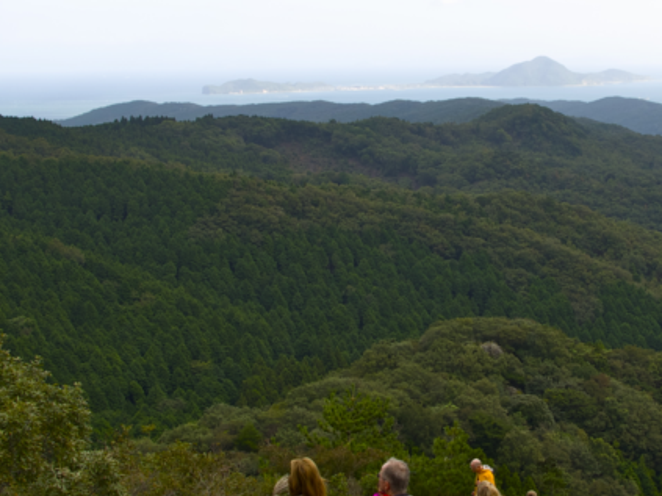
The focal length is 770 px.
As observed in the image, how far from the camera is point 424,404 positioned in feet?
135

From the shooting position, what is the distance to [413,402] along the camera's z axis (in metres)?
39.8

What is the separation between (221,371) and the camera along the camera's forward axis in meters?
75.7

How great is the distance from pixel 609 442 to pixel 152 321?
5018cm

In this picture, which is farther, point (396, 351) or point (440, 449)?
point (396, 351)

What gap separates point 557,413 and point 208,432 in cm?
2198

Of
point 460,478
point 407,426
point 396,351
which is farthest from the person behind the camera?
point 396,351

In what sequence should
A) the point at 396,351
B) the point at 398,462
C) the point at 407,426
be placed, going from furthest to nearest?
the point at 396,351 > the point at 407,426 > the point at 398,462

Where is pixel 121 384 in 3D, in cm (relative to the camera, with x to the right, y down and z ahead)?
(-1713, 1153, 6833)

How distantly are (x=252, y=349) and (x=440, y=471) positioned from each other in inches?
2350

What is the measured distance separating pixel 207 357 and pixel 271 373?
9619mm

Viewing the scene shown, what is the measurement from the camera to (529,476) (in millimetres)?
31417

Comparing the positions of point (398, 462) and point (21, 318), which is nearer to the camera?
point (398, 462)

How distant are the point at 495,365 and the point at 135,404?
31.7 m

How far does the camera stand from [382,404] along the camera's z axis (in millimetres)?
32844

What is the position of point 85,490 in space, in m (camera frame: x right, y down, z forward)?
(-3.40, 3.47, 11.67)

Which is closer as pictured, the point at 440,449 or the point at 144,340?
the point at 440,449

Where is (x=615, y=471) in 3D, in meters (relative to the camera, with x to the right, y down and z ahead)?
(15.31, 12.01, 39.43)

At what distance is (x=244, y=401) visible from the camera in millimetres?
62989

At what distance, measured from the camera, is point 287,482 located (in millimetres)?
6798

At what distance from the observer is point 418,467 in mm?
22288

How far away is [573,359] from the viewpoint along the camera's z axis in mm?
56738

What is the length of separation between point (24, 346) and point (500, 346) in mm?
39950
